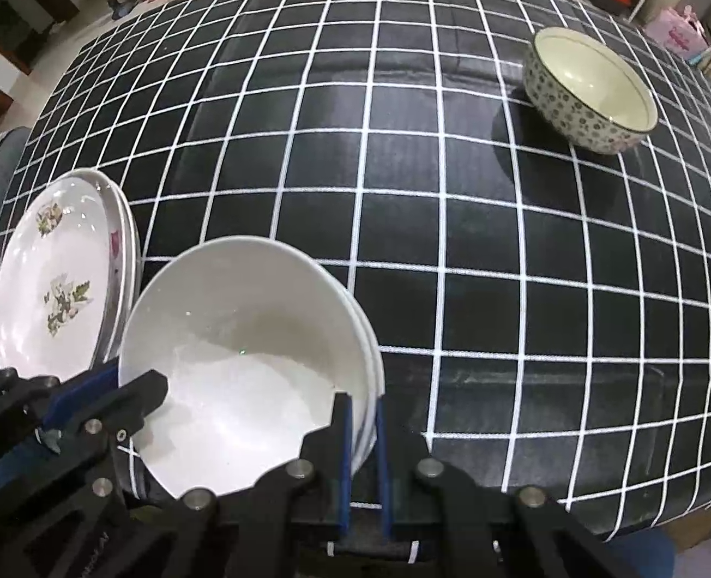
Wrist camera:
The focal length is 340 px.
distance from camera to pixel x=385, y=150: 20.8 centimetres
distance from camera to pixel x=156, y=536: 4.5 centimetres
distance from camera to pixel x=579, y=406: 16.7 centimetres
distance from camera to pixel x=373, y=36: 23.3 centimetres
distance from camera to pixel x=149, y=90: 24.9 centimetres
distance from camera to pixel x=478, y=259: 19.0 centimetres
